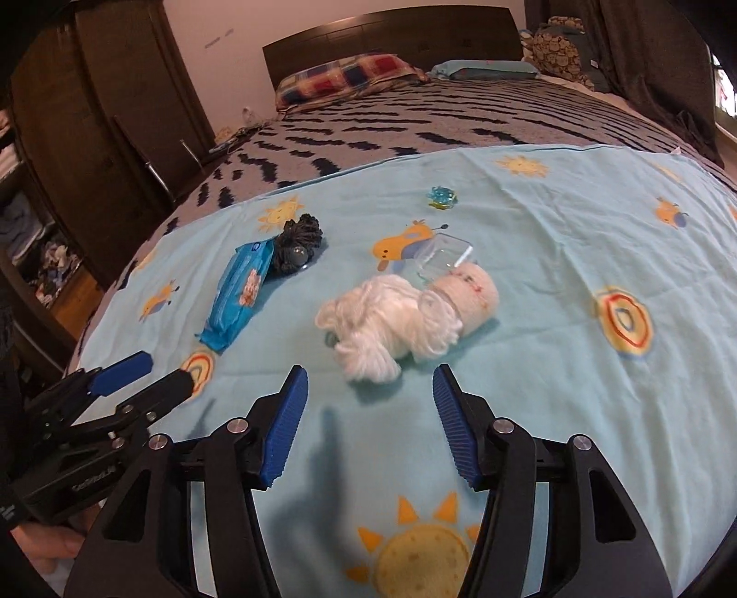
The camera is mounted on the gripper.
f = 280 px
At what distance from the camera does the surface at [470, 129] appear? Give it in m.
0.387

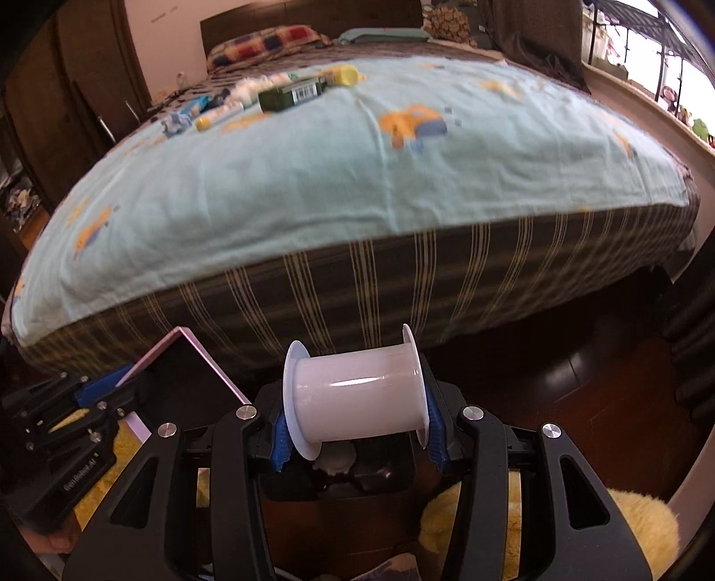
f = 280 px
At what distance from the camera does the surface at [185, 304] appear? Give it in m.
0.171

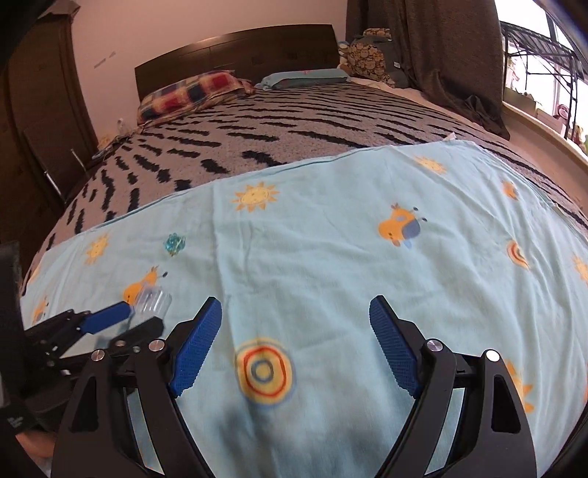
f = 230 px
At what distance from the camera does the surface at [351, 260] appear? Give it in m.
0.199

